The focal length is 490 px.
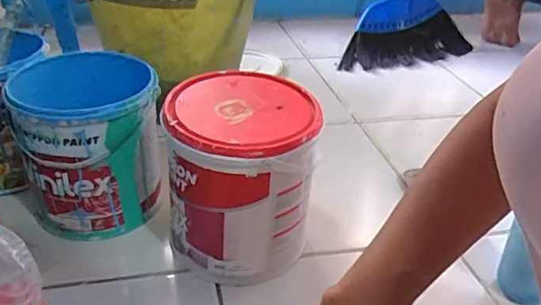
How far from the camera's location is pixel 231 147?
48.5 cm

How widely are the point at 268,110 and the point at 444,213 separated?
0.835ft

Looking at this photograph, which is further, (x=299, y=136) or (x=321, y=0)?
(x=321, y=0)

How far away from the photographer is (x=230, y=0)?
2.488ft

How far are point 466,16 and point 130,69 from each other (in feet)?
4.105

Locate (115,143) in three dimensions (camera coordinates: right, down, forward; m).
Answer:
(-0.183, -0.011, 0.574)

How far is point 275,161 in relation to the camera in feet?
1.629

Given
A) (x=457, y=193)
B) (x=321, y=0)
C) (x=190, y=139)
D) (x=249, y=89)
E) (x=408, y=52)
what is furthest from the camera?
(x=321, y=0)

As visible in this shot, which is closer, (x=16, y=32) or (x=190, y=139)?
(x=190, y=139)

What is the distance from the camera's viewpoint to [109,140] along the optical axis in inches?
22.37

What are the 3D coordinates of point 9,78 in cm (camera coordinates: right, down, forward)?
(-33.4, -9.5, 61.6)

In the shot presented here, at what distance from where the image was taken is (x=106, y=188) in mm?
597

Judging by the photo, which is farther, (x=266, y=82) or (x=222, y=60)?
(x=222, y=60)

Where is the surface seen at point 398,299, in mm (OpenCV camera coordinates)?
(85, 98, 335)

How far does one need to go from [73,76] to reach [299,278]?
403 millimetres

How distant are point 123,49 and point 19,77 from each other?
210 millimetres

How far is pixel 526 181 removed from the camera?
23.3 cm

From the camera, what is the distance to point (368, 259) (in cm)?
34.9

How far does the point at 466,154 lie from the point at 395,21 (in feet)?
3.196

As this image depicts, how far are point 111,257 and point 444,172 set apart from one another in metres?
0.478

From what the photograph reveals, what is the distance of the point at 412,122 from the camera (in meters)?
0.989

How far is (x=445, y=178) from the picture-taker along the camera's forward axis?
372 mm

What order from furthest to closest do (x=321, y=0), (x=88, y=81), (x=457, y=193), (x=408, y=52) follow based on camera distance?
(x=321, y=0), (x=408, y=52), (x=88, y=81), (x=457, y=193)
